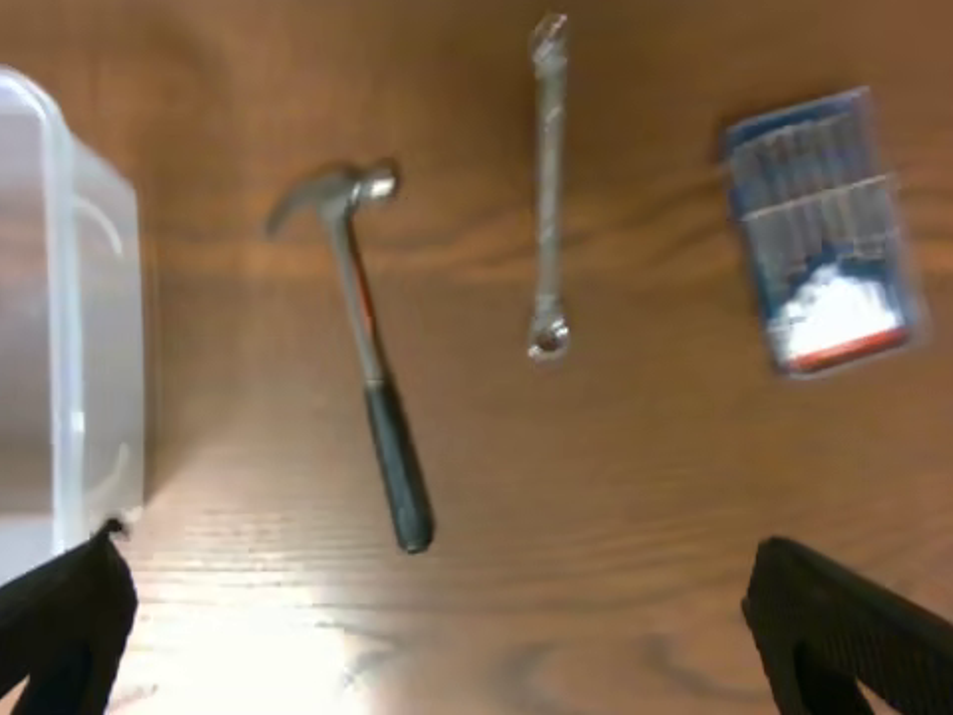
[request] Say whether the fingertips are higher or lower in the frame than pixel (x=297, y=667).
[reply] The fingertips are higher in the frame.
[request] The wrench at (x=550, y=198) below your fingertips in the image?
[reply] No.
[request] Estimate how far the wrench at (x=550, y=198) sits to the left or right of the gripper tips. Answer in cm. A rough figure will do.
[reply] 6 centimetres right or so.
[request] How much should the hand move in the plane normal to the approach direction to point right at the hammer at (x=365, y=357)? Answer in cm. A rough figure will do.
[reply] Shift 3 centimetres left and 6 centimetres down.
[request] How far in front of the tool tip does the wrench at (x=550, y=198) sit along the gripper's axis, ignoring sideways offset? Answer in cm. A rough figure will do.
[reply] The wrench at (x=550, y=198): 25 centimetres.
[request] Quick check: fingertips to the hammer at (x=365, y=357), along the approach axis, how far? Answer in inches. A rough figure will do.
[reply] It's 8 inches.
